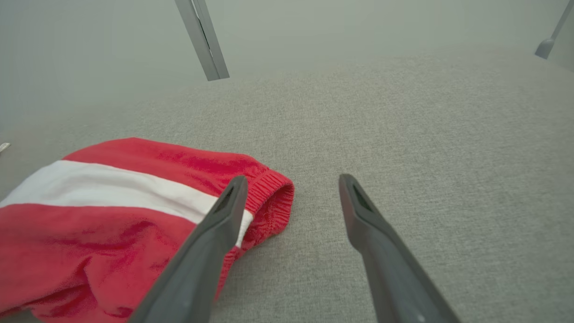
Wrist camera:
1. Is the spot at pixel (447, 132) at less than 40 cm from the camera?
yes
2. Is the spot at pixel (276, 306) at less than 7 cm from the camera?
no
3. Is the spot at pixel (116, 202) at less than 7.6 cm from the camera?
no
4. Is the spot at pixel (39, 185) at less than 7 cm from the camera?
no
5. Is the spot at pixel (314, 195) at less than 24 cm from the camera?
yes
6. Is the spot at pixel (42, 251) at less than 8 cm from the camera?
no
